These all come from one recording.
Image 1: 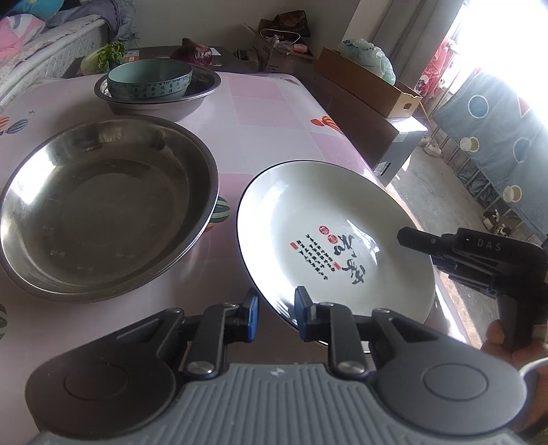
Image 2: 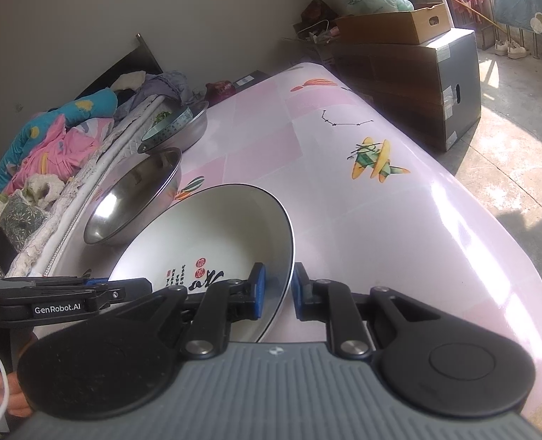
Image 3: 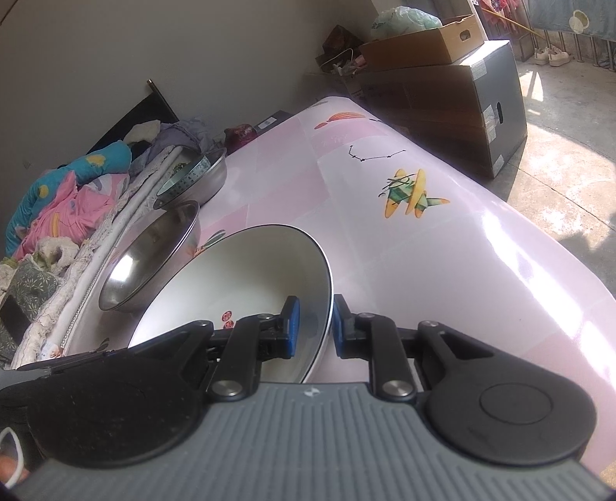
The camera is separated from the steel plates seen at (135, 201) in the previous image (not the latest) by 15 in.
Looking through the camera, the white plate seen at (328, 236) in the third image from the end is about 9 in away.
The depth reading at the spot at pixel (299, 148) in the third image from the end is 12 in.
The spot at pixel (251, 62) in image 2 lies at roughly 68 in from the camera.
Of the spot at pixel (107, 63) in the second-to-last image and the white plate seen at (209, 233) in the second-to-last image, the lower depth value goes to the white plate seen at (209, 233) in the second-to-last image.
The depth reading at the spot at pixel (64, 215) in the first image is 6 in.
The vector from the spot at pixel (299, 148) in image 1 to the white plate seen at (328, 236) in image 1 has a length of 6 in.
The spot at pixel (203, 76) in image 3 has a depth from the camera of 64 in.
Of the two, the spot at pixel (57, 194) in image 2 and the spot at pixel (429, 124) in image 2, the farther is the spot at pixel (429, 124) in image 2.
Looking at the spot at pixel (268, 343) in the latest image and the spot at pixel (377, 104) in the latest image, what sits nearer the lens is the spot at pixel (268, 343) in the latest image.
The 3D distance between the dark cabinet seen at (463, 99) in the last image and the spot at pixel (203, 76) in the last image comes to 66 in.
